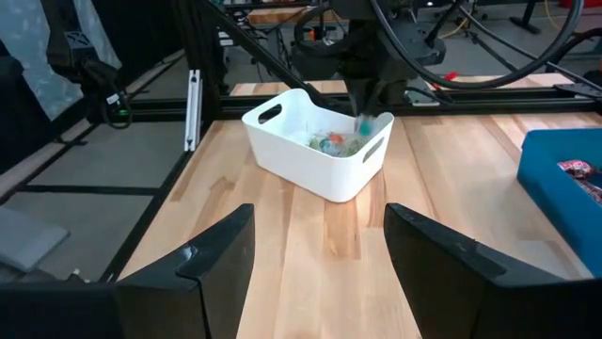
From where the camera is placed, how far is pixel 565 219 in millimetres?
336

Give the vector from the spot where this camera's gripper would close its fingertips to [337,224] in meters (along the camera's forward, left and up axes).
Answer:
(0.275, -0.036, -0.053)

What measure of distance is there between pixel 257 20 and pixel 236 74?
127.0cm

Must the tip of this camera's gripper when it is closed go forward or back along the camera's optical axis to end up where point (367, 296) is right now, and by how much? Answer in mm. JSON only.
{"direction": "forward", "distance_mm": 197}

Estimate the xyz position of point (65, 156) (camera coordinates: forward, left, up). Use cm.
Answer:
(213.0, 164.5, 7.5)

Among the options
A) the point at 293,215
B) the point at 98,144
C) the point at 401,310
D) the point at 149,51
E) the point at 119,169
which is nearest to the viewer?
the point at 401,310

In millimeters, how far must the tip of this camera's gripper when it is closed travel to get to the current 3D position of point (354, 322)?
222

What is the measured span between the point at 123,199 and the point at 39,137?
1054mm

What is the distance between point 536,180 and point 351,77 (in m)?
0.27

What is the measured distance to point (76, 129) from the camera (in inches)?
96.38

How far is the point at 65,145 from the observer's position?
225.8cm

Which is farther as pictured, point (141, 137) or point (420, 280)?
point (141, 137)

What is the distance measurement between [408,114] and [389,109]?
1.47 inches

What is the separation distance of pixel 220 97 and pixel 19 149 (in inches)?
87.87

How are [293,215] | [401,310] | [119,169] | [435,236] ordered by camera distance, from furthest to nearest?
[119,169] > [293,215] > [401,310] > [435,236]

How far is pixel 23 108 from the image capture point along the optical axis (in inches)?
80.63

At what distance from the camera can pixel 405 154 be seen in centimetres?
49.0

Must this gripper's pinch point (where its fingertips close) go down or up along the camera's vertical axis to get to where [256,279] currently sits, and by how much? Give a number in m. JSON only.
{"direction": "down", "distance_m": 0.102}

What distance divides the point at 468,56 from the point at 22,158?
381.2 cm

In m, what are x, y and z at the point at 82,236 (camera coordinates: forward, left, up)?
(1.520, 1.088, -0.346)

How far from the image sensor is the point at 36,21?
2.07 m

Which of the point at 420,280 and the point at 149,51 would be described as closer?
the point at 420,280

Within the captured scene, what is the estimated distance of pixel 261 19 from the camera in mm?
1492

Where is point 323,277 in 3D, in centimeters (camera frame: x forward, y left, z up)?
(32.7, -2.5, -11.7)

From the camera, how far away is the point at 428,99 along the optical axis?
58.1cm

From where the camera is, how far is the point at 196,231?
1.281 ft
